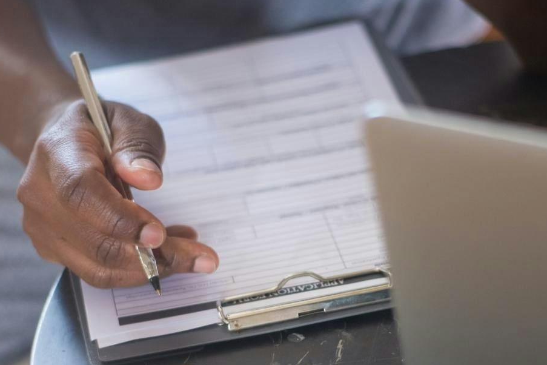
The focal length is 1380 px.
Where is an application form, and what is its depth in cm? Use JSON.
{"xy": [252, 171], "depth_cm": 93.5}
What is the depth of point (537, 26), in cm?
99.6
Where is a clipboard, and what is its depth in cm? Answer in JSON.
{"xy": [285, 296], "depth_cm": 81.7}
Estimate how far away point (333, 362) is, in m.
0.783
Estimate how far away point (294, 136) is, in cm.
96.2
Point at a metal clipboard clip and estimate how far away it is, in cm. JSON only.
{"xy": [303, 299], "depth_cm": 81.1}
